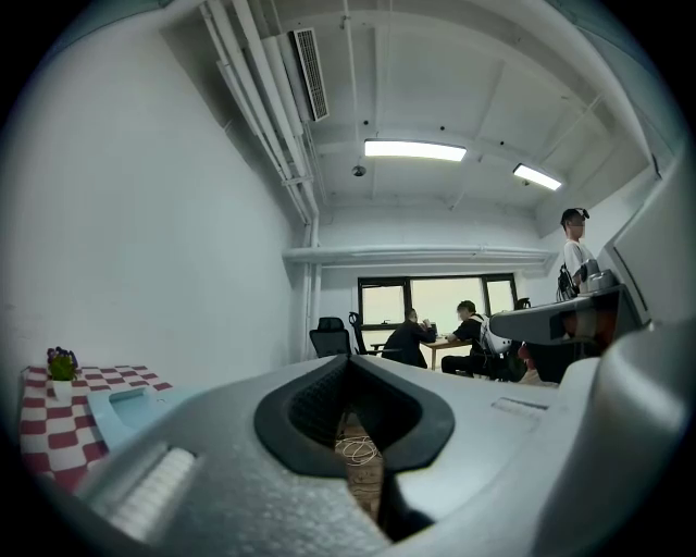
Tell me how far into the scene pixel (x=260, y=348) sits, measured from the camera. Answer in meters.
1.676 m
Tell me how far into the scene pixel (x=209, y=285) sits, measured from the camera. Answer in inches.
41.2 in
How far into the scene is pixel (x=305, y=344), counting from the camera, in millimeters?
2275 mm
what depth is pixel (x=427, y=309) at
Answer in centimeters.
270.9 cm
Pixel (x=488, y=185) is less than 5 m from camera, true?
Yes
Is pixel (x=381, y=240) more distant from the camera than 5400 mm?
No
